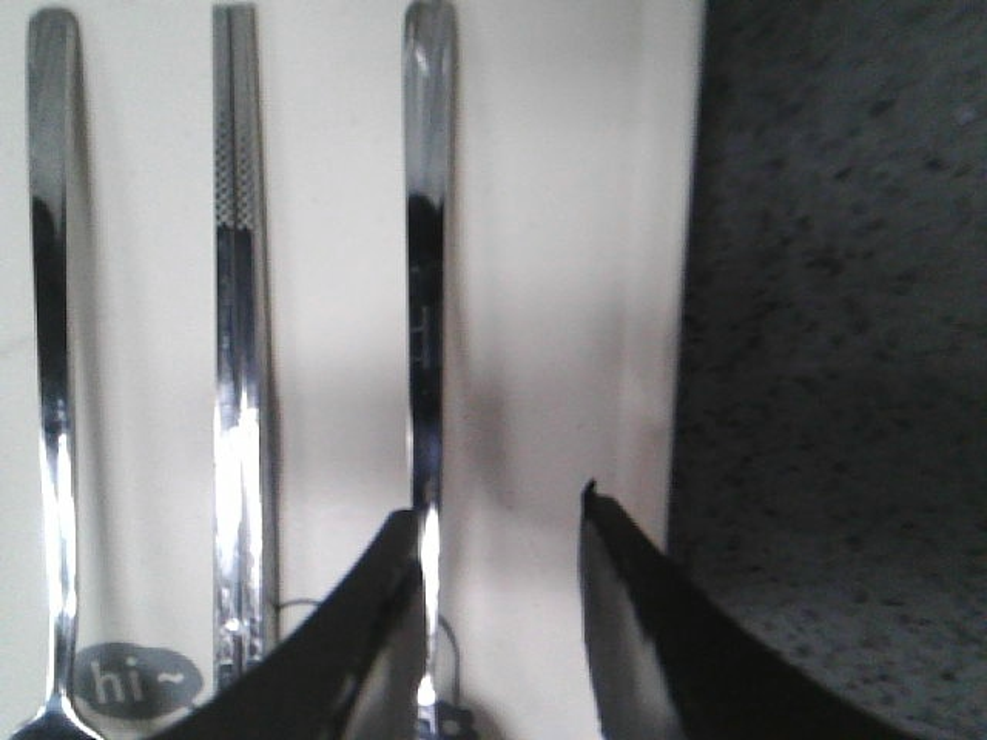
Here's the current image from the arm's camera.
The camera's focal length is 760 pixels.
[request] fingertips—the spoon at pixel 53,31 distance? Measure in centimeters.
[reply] ~13.5 centimeters.
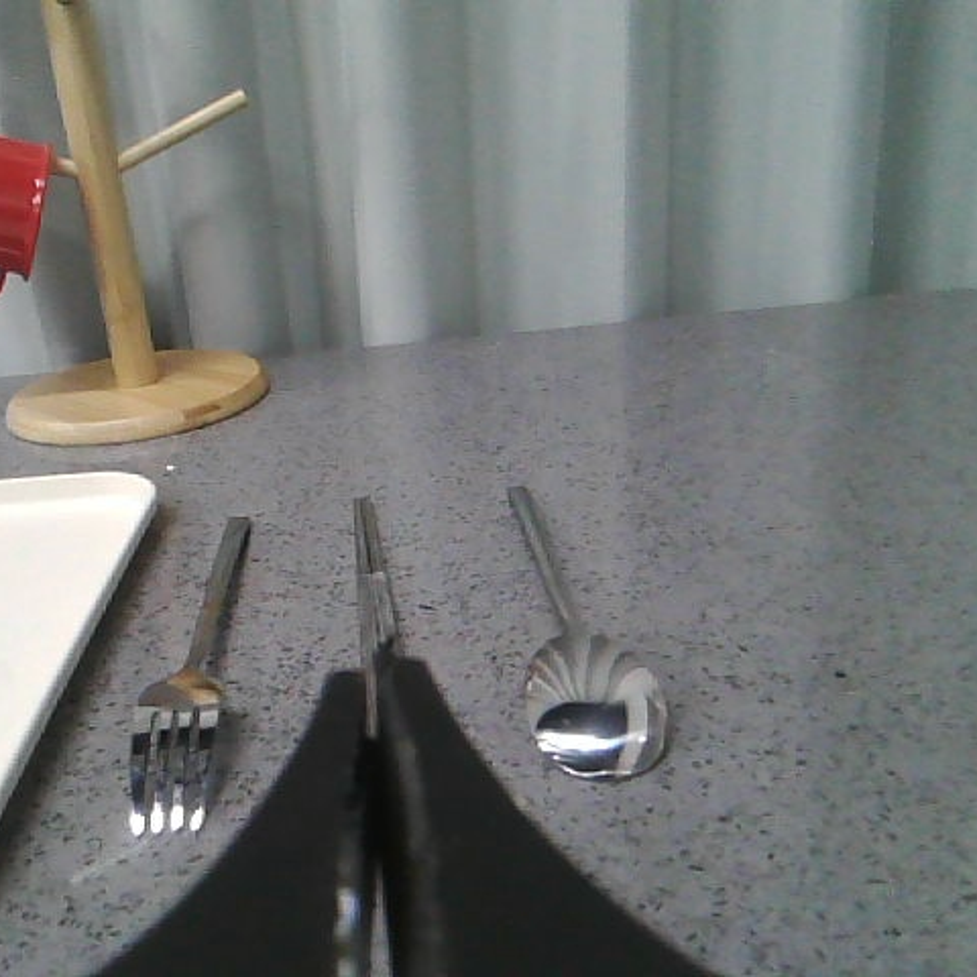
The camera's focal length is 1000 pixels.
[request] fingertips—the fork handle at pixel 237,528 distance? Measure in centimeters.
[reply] ~30.0 centimeters.
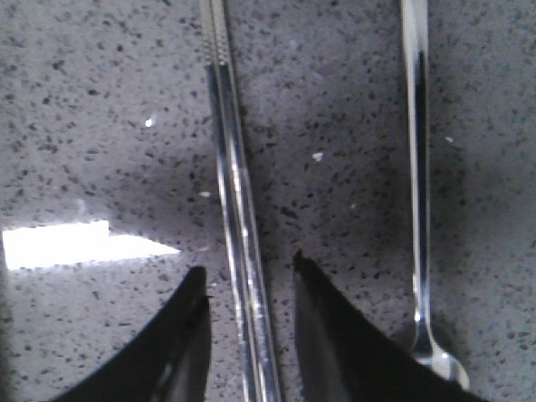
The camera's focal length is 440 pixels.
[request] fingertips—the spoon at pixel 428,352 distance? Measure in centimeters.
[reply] ~8.7 centimeters.
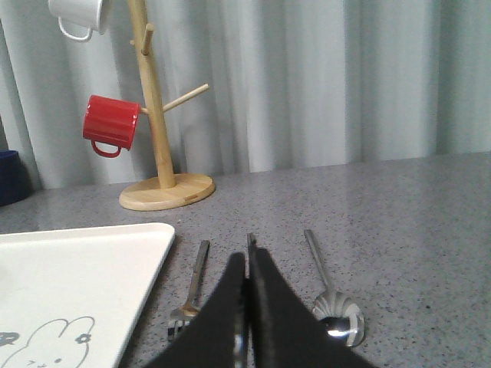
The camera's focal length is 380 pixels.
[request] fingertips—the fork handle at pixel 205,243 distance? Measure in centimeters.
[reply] ~31.8 centimeters.
